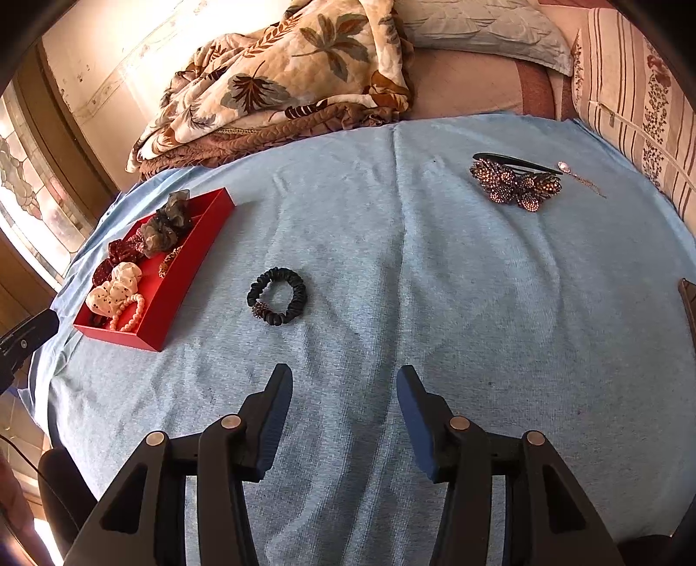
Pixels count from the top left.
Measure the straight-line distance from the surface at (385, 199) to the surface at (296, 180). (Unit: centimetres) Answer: Somewhere around 14.5 centimetres.
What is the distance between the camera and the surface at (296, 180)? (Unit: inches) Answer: The depth is 13.5 inches.
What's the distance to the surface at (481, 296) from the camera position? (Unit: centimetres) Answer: The surface at (481, 296) sits about 17.5 centimetres away.
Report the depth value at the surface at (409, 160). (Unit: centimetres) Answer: Maybe 30.7 centimetres.
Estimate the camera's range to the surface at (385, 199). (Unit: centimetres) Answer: Depth: 26.9 centimetres.
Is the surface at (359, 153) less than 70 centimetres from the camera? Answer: Yes.
